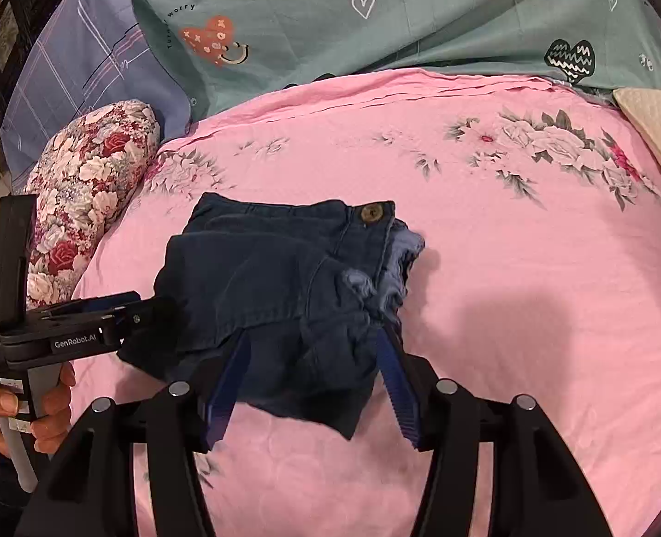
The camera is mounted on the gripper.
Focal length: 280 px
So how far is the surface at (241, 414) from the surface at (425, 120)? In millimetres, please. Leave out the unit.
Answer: 401
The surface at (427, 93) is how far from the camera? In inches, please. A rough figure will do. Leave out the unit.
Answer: 15
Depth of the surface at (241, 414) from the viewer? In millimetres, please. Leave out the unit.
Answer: 180
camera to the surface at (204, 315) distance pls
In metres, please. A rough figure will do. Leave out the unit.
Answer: 0.17
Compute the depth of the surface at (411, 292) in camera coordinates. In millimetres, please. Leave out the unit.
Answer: 210
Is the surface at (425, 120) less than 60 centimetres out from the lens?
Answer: yes
